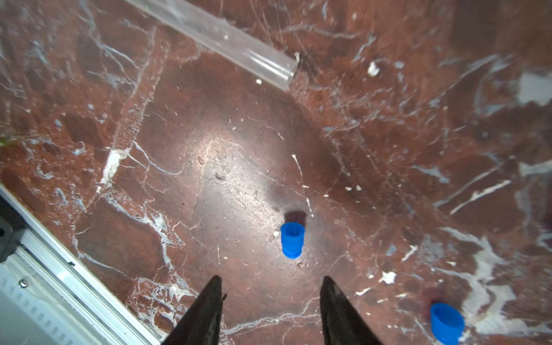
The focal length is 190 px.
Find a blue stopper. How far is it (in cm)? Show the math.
Position in the image: (292, 229)
Opposite edges: (281, 240), (303, 240)
Apparent size = 303 - 281 = 22 px
True size ~ 1.5 cm
Distance = focal length * true size / apparent size = 190 * 1.5 / 22 = 13.0 cm
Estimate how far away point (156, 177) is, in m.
0.15
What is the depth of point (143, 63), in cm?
13.0
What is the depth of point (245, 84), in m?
0.12
